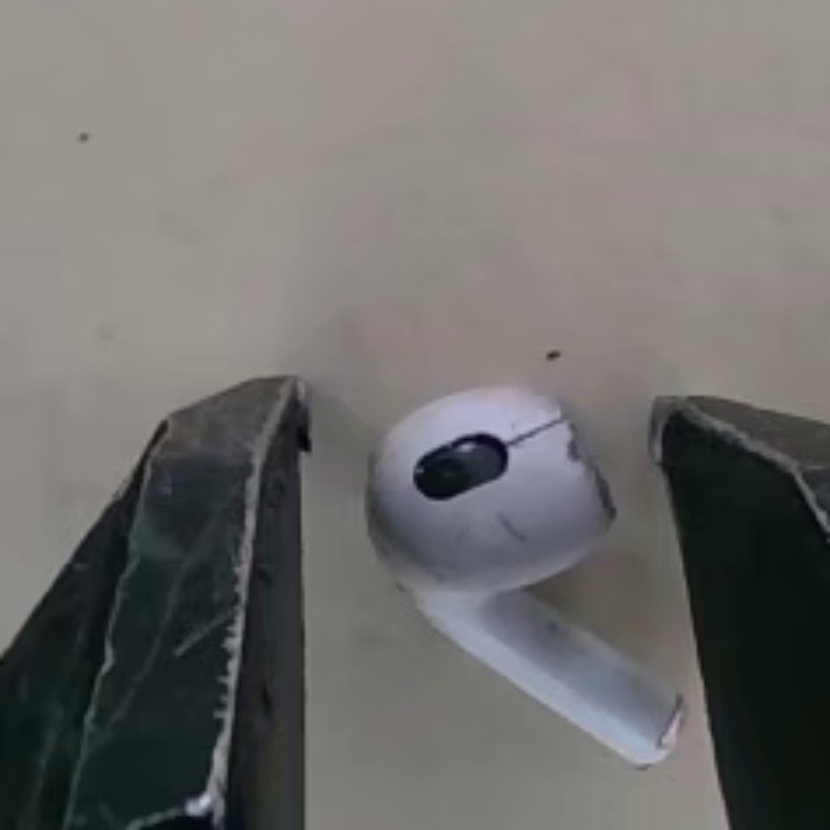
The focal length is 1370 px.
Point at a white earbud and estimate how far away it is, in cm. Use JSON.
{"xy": [485, 502], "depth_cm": 10.2}
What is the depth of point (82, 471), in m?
0.112
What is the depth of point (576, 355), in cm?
11.1
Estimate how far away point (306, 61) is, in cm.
10.8
